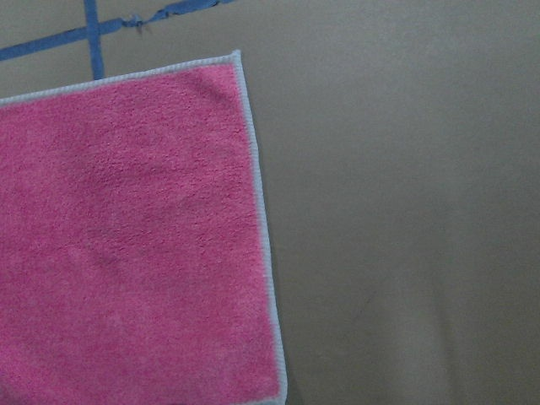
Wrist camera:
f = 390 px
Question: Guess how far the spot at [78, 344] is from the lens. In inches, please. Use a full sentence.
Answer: In this image, the depth of the spot at [78, 344] is roughly 10.9in.

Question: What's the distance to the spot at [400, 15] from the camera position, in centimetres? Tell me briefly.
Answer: The spot at [400, 15] lies at roughly 26.4cm from the camera.

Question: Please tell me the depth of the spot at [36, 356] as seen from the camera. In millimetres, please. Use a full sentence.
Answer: The distance from the camera to the spot at [36, 356] is 281mm.

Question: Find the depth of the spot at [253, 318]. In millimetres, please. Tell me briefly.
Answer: Measured from the camera, the spot at [253, 318] is 259mm away.

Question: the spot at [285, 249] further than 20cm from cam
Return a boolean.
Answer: True

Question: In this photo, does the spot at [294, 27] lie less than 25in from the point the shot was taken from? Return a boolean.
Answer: True

